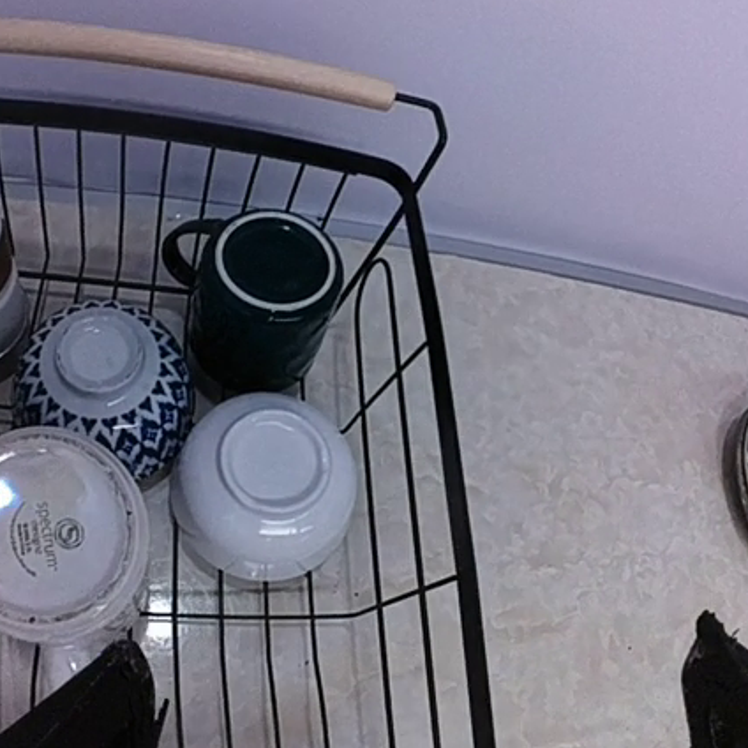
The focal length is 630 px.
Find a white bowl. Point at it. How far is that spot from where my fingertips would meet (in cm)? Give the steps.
Where the fingertips would meet: pixel (417, 676), depth ~ 9.4 cm
White bowl: pixel (263, 477), depth ~ 31.4 cm
Ahead = object depth - fingertip depth = 31.4 - 9.4 = 22.0 cm
Right of the fingertips ~ -7.7 cm
Down from the fingertips ~ 0.6 cm
Straight-line distance = sqrt(ahead**2 + right**2 + down**2) = sqrt(22.0**2 + (-7.7)**2 + 0.6**2) = 23.3 cm
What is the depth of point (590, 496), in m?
0.487
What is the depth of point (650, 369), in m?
0.594
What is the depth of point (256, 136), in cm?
32.2
